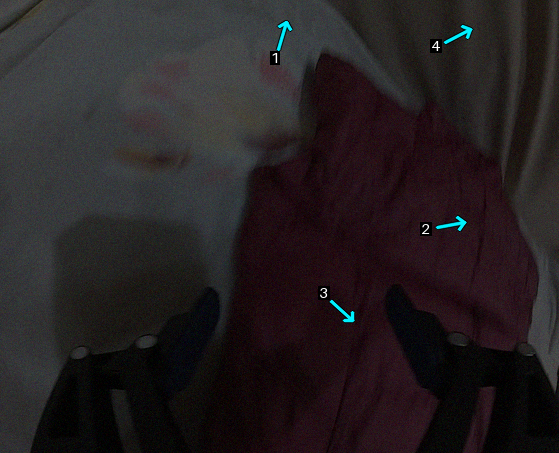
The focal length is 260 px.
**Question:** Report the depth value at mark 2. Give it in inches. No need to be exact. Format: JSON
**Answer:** {"value_in": 11}

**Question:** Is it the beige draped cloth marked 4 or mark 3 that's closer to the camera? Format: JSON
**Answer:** {"value": "mark 3"}

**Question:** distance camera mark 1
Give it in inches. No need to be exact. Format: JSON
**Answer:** {"value_in": 11}

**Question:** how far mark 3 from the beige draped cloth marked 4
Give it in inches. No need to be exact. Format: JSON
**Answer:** {"value_in": 17}

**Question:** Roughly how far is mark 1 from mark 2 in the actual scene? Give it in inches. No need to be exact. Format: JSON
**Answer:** {"value_in": 14}

